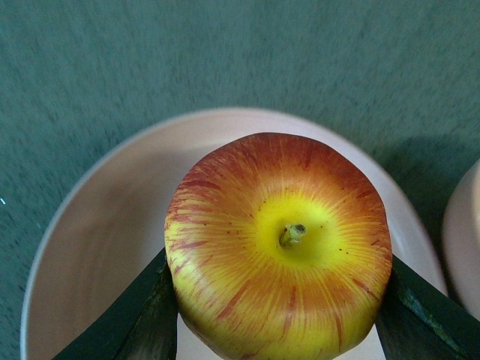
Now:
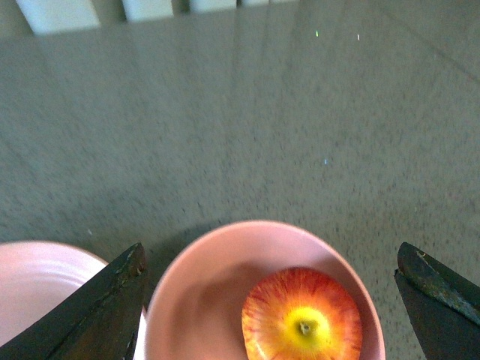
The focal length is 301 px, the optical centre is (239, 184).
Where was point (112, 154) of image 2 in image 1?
[309, 46]
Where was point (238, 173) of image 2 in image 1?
[455, 89]
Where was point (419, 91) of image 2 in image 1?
out of view
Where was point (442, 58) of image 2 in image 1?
out of view
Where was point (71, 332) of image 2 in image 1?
on the gripper
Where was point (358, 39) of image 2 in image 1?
out of view
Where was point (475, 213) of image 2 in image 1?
out of view
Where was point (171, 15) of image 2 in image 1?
out of view
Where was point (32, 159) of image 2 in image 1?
[225, 36]
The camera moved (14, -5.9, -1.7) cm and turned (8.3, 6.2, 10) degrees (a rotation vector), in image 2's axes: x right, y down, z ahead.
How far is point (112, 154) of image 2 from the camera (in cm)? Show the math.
Match in image 1: (309, 46)
Lens distortion: small
Corrected for the turn = (309, 46) rotated by (-8.3, -6.2, -10) degrees = (253, 91)
Shift in x = 253 - 112 = 141 px
Pixels from centre = 253 - 239 = 14 px
Depth = (focal length * move right - pixels from centre * move ahead) / shift = (301 * 14 - 14 * (-1.7)) / 141 = (4214 - (-23.8)) / 141 = 4237.8 / 141 = 30.1 cm
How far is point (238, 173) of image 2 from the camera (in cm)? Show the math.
Match in image 1: (455, 89)
Lens distortion: small
Corrected for the turn = (455, 89) rotated by (-8.3, -6.2, -10) degrees = (388, 110)
Shift in x = 388 - 238 = 150 px
Pixels from centre = 388 - 239 = 149 px
Depth = (focal length * move right - pixels from centre * move ahead) / shift = (301 * 14 - 149 * (-1.7)) / 150 = (4214 - (-253.3)) / 150 = 4467.3 / 150 = 29.8 cm
